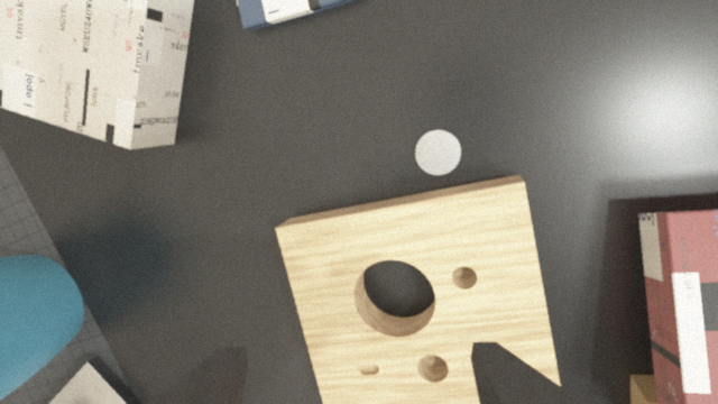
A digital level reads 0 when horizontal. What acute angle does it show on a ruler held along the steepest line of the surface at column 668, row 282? 89 degrees
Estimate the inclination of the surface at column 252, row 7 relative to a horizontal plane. 0 degrees
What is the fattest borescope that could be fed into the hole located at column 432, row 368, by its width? 1.5 centimeters
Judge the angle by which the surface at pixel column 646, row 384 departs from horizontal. 90 degrees
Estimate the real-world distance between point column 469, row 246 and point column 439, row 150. 4.5 centimeters
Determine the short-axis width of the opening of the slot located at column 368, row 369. 0.6 centimeters
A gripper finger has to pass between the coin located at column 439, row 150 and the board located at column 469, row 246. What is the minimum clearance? 0.7 centimeters
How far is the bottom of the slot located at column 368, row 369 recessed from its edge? 0.3 centimeters
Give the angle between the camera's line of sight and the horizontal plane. 72 degrees
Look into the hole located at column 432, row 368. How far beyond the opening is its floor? 1.3 centimeters
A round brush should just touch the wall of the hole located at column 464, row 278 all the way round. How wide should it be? 1.1 centimeters
